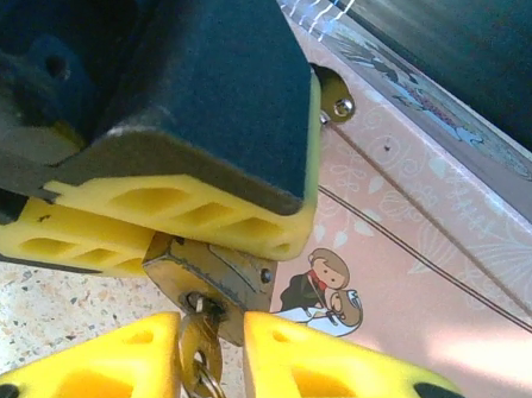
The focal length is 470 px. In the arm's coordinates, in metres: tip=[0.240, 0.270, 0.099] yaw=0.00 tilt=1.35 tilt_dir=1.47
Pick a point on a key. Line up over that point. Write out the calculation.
Key: pixel (196, 341)
Spot straight below the gripper: (212, 336)
Offset right in the image ≈ -0.005 m
Offset up in the image ≈ -0.004 m
Image right, in the arm's axes = (cos(yaw), sin(yaw)) = (cos(0.00), sin(0.00)) = (1.000, 0.000)
Image up, in the arm's axes = (-sin(yaw), cos(yaw)) = (0.000, 1.000)
Move = offset right · image right + offset up · image up = -0.005 · (1.000, 0.000) + (-0.004) · (0.000, 1.000) = (-0.005, -0.004) m
Goal = tip + move = (0.240, 0.270) + (-0.005, -0.004) = (0.235, 0.266) m
Length of the move = √((-0.005)² + (-0.004)²) = 0.006 m
Lined up to begin with (within 0.02 m)? 0.006 < 0.02, so yes
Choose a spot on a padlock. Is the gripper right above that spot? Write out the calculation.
Padlock: pixel (210, 276)
Spot straight below the gripper: (212, 336)
Offset right in the image ≈ -0.006 m
Offset up in the image ≈ 0.005 m
Image right, in the arm's axes = (cos(yaw), sin(yaw)) = (cos(0.00), sin(0.00)) = (1.000, 0.000)
Image up, in the arm's axes = (-sin(yaw), cos(yaw)) = (0.000, 1.000)
Move = offset right · image right + offset up · image up = -0.006 · (1.000, 0.000) + 0.005 · (0.000, 1.000) = (-0.006, 0.005) m
Goal = tip + move = (0.240, 0.270) + (-0.006, 0.005) = (0.234, 0.275) m
Length of the move = √((-0.006)² + 0.005²) = 0.008 m
Lined up (within 0.02 m)? 0.008 < 0.02, so yes
